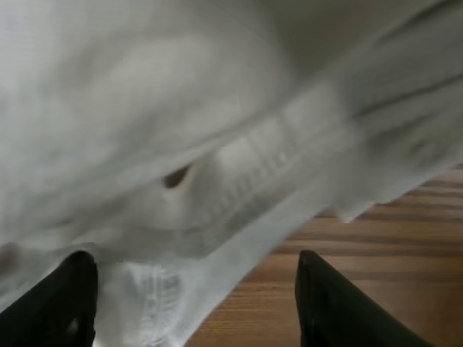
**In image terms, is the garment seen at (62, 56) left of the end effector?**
yes

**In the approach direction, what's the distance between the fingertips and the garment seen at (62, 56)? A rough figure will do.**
around 4 cm

